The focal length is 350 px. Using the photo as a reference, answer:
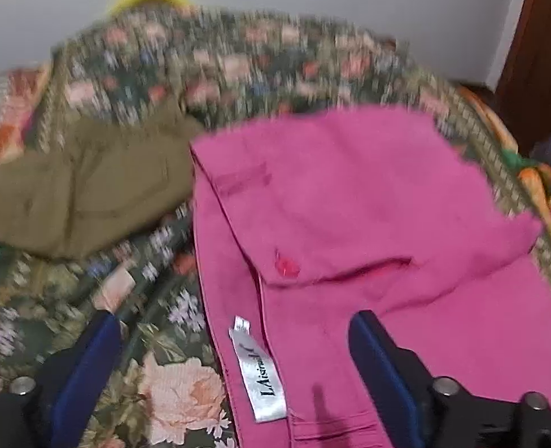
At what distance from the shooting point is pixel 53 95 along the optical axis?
45.4 centimetres

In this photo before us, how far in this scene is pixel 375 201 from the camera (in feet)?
1.02

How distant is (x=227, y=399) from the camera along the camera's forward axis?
17.5cm

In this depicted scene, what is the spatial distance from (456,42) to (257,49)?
5.928 feet

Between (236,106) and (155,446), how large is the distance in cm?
35.4

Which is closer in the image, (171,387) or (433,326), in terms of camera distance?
(171,387)

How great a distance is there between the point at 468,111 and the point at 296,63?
30.3 centimetres

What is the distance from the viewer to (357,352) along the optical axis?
0.10 meters

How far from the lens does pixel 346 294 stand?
23.9 centimetres

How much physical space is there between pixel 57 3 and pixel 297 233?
141.3 centimetres

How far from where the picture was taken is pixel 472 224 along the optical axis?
0.31m

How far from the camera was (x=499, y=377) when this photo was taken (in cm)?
19.9

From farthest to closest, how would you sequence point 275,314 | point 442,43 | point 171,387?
point 442,43
point 275,314
point 171,387

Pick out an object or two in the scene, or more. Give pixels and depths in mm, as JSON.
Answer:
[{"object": "floral bedspread", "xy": [131, 425], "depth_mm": 157}, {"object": "white label", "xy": [258, 374], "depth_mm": 168}]

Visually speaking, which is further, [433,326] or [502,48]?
[502,48]

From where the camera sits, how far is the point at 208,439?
0.16 m

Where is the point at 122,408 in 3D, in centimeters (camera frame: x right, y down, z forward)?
(-8.8, 11.1, 17.1)

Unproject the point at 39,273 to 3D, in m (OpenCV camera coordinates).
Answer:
(-0.239, 0.052, 0.292)
